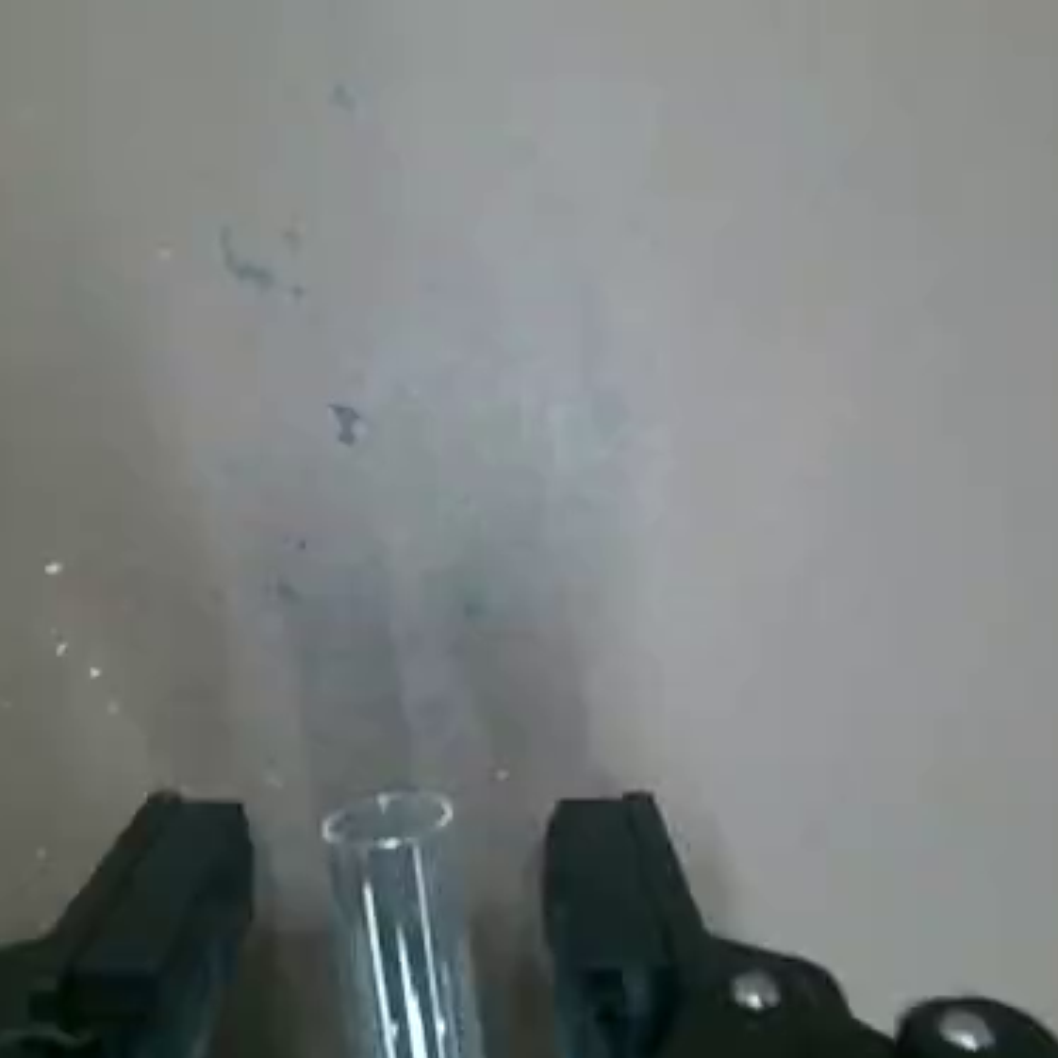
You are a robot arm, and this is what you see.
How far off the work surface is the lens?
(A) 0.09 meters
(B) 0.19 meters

(B) 0.19 meters

